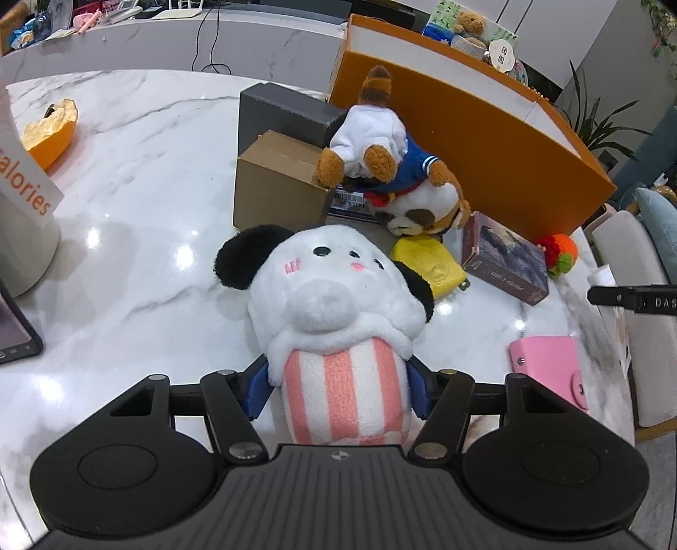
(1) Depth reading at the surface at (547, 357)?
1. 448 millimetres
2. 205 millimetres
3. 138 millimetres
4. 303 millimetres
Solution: 2
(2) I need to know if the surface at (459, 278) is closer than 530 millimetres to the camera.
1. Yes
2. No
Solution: 1
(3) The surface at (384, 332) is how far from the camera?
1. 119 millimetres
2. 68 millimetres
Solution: 1
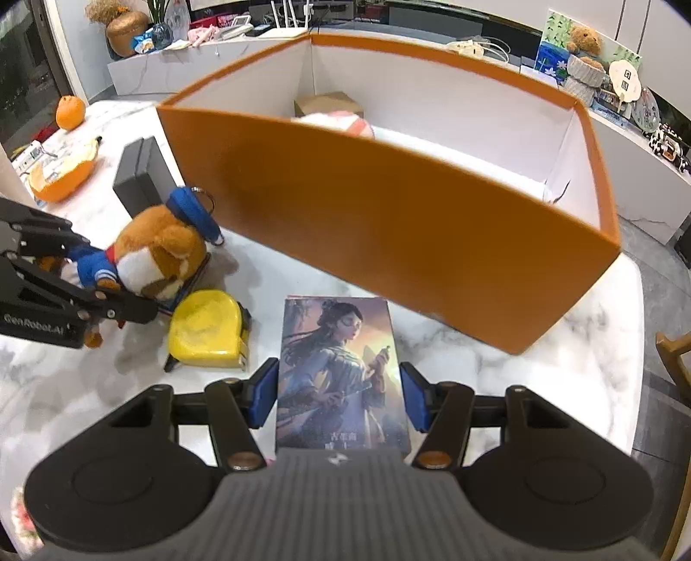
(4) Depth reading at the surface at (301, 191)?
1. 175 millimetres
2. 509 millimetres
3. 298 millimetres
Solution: 1
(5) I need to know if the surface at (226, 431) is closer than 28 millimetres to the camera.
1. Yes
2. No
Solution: 2
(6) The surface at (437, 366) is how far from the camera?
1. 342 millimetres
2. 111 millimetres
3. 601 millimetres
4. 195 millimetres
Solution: 4
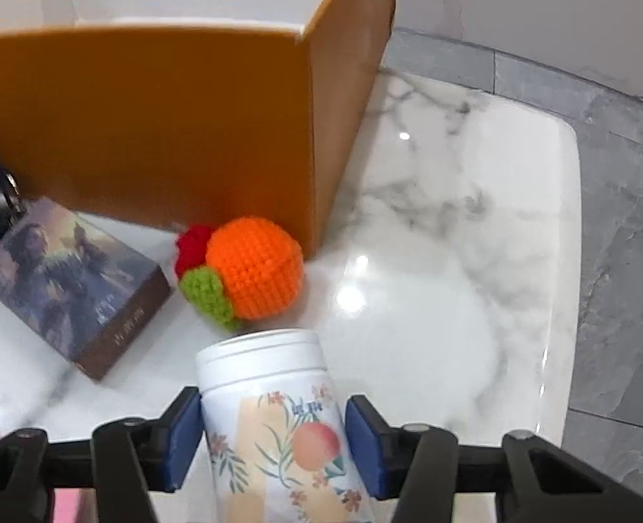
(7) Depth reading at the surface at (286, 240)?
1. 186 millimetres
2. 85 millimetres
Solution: 1
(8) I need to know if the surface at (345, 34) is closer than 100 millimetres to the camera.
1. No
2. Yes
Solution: 1
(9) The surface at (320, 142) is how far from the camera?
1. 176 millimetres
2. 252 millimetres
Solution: 1
